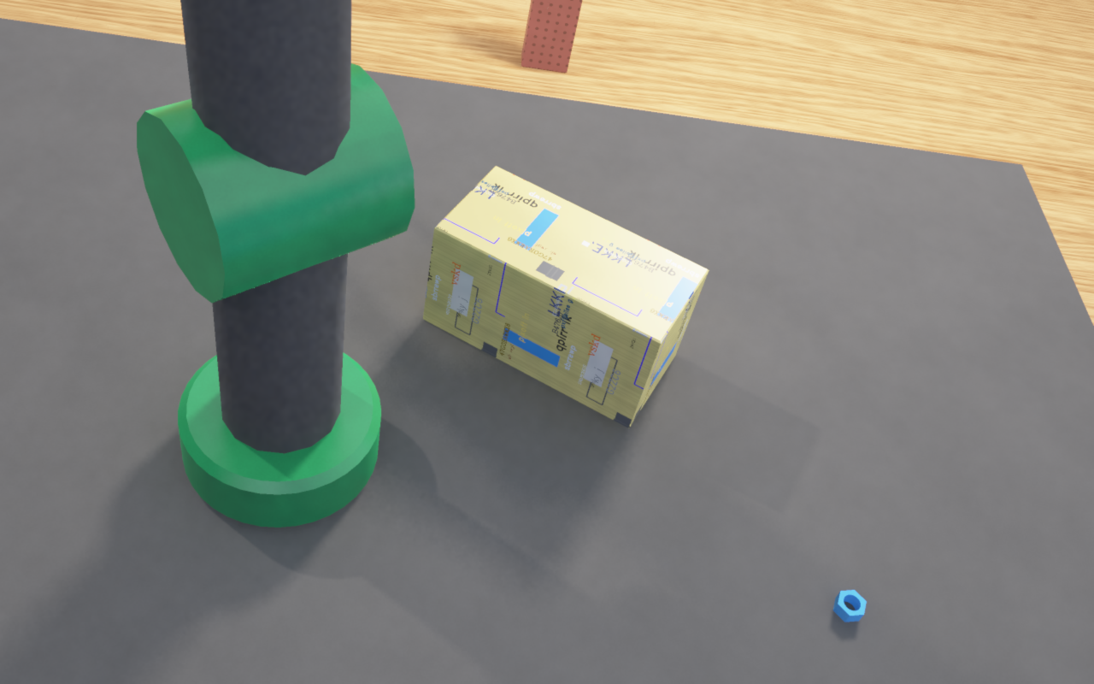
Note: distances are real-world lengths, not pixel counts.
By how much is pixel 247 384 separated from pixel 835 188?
1.460 ft

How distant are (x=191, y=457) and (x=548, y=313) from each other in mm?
182

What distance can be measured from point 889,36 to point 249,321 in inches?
92.18

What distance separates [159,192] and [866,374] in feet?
1.326

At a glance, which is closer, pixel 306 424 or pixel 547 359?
pixel 306 424

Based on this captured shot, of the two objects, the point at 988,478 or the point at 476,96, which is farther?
the point at 476,96

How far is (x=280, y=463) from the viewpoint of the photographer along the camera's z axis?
1.574 ft

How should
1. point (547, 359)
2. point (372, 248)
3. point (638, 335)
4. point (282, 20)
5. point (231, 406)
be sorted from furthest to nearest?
1. point (372, 248)
2. point (547, 359)
3. point (638, 335)
4. point (231, 406)
5. point (282, 20)

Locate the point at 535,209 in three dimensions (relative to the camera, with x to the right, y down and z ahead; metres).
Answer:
(-0.006, -0.068, 0.566)

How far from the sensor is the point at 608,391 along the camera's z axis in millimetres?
559

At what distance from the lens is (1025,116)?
2348mm

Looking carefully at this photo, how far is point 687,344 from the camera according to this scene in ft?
2.027

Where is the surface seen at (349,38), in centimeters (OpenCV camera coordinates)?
(-6.4, -9.8, 35.4)

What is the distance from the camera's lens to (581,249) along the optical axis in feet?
1.814

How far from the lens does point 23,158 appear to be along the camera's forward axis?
0.626 meters

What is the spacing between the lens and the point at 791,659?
49.8 centimetres

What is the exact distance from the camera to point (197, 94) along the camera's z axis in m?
0.357
